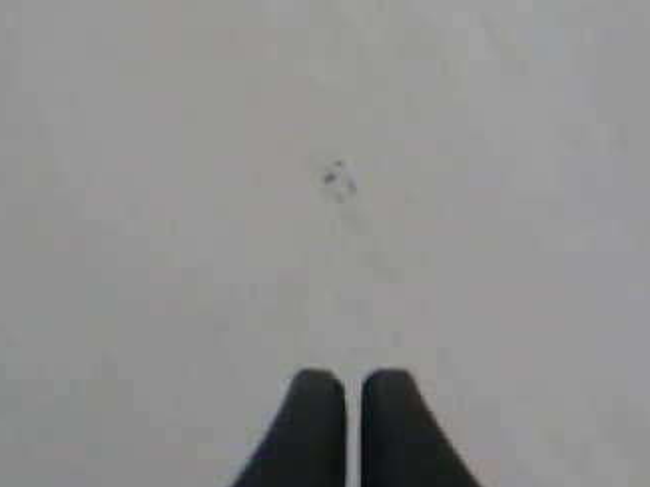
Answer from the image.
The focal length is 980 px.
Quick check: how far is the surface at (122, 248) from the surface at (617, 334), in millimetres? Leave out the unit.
154

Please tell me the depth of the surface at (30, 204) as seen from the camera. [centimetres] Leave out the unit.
28.6

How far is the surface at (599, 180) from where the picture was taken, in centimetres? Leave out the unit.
30.8

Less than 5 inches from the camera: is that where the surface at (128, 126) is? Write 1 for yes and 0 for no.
0

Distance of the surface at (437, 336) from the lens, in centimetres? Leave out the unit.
30.0

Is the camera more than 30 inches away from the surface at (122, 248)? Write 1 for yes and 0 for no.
0

